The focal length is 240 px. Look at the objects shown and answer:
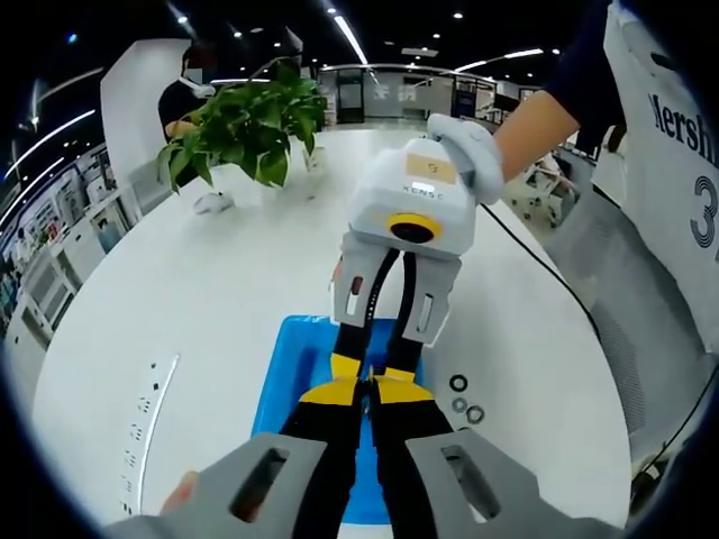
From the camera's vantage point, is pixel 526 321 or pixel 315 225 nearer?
pixel 526 321

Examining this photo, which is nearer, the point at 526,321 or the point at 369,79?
the point at 526,321

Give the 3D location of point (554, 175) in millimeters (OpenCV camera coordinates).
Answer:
(1739, -858, 1493)

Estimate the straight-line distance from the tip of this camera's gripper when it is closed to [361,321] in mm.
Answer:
48

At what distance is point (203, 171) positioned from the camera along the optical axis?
380 millimetres

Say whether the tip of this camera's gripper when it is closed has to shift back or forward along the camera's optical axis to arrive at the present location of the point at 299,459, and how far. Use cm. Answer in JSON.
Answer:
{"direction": "back", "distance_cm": 7.1}

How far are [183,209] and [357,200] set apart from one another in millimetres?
741

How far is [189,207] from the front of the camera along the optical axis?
1.897ft

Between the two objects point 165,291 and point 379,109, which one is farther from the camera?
point 379,109

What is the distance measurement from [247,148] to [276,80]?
0.19 metres

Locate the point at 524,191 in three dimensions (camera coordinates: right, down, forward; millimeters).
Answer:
(2142, -1046, 2490)

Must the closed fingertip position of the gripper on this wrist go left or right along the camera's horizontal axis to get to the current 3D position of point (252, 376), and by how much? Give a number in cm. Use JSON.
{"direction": "left", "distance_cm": 11.9}

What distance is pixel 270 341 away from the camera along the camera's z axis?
243mm

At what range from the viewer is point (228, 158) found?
335 mm

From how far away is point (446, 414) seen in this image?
0.18 metres

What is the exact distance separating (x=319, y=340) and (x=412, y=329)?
0.11 meters

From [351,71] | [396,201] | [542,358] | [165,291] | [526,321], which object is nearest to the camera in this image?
[396,201]

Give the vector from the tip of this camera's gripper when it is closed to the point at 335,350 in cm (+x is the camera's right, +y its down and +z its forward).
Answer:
(-2.2, -0.3, 3.8)

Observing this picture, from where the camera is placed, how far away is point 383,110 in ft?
17.11

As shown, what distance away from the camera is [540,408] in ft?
0.53

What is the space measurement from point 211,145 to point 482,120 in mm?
5407

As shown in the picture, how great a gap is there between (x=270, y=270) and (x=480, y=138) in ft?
1.04

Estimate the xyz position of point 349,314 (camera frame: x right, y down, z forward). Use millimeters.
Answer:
(-9, 31, 159)

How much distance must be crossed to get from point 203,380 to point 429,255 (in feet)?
0.86

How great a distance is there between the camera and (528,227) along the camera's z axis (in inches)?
71.37

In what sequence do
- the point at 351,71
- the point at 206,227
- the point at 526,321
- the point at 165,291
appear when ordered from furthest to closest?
the point at 351,71
the point at 206,227
the point at 165,291
the point at 526,321

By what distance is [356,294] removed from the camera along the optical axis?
0.536 feet
